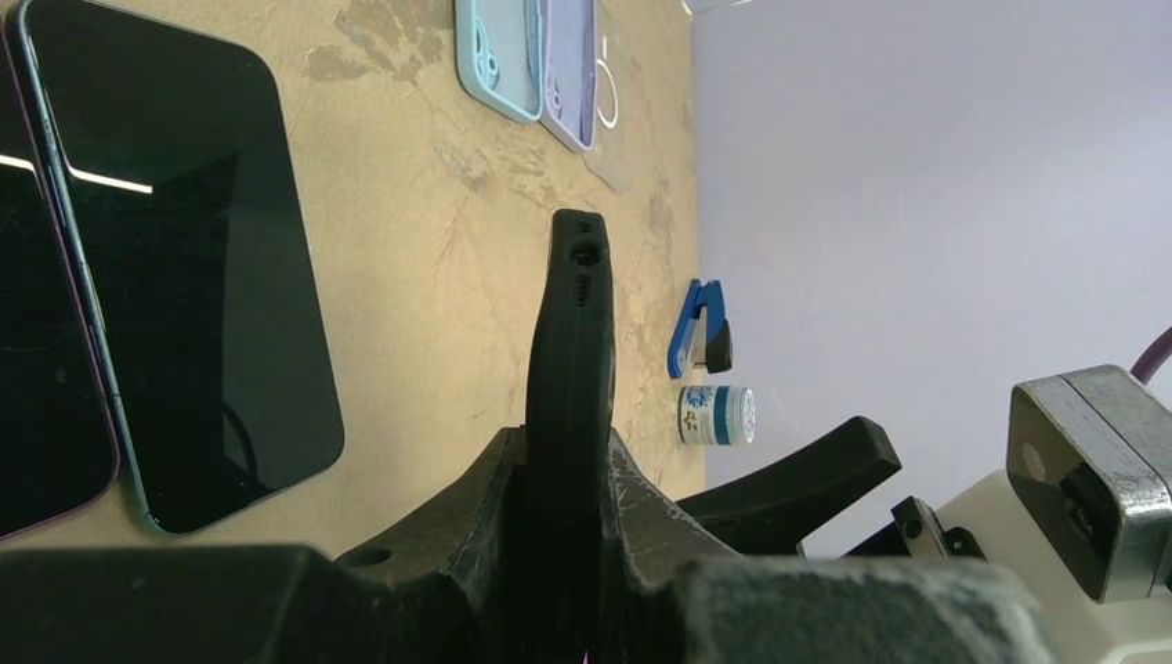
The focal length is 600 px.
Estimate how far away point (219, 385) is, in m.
0.180
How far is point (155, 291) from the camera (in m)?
0.164
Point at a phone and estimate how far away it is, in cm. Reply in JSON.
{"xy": [152, 103], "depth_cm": 16.7}
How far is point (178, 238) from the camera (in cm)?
17.1
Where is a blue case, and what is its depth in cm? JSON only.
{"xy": [498, 40], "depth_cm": 34.0}
